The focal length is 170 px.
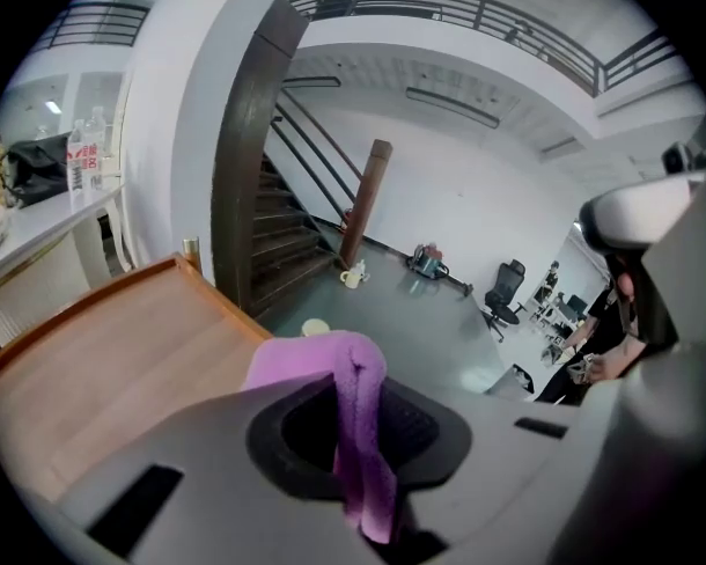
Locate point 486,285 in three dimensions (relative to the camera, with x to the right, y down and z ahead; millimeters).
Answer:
(2194, 38, 2456)

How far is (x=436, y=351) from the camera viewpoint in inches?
47.48

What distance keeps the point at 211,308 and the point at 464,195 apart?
295.4cm

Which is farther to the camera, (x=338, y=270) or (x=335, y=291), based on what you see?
(x=338, y=270)

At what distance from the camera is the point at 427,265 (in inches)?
93.25

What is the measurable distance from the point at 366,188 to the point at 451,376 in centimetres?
162.5

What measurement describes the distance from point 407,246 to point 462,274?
1008 millimetres

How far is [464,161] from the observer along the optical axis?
1951 millimetres

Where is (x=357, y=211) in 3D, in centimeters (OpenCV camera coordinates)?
(3.6, -64.1, 150.6)

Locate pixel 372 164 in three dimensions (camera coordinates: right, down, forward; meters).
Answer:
(0.159, -0.995, 1.315)

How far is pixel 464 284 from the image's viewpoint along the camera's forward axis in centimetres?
254.0

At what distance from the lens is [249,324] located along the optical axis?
165 mm

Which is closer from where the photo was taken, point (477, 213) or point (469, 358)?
point (469, 358)

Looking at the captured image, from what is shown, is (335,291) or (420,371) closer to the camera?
(420,371)

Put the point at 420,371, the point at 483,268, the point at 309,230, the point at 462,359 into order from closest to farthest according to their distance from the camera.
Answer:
the point at 420,371, the point at 462,359, the point at 309,230, the point at 483,268

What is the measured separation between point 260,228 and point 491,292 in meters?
3.041

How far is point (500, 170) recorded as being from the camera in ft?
5.919

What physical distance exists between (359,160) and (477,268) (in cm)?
251.3

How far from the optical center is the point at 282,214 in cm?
140.6

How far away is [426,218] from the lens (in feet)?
8.008

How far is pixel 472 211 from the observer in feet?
7.128

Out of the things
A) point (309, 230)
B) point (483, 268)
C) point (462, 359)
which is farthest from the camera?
point (483, 268)

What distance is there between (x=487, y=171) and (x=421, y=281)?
1910 millimetres
